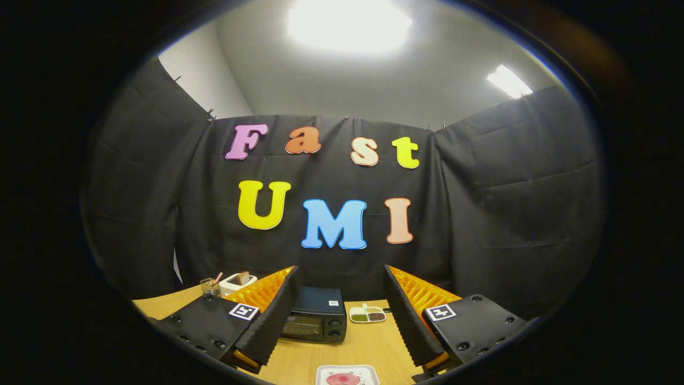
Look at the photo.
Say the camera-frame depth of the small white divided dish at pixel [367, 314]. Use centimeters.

The depth is 61.6 centimeters.

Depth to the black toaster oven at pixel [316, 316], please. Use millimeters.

Somewhere near 372 millimeters.

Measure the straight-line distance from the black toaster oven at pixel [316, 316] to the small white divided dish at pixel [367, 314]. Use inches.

14.7 inches or so.

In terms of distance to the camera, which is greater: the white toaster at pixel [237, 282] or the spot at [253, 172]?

The spot at [253, 172] is farther.

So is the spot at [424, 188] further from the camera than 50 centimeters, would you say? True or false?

True.

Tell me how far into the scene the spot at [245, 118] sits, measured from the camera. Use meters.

It's 1.070 meters away.

